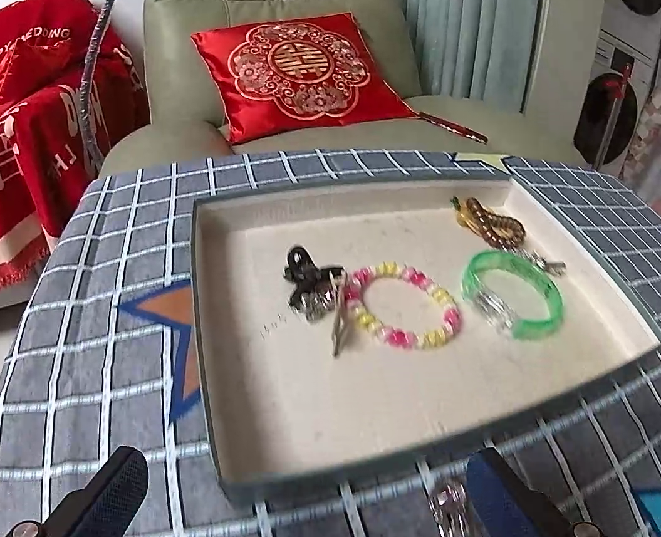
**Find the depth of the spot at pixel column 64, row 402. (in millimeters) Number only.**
175

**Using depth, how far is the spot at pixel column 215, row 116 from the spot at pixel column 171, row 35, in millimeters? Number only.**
275

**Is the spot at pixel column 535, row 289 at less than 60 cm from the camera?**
Yes.

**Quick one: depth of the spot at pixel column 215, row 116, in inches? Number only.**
35.0

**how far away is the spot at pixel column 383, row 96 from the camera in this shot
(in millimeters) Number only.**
824

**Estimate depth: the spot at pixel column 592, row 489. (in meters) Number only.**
0.148

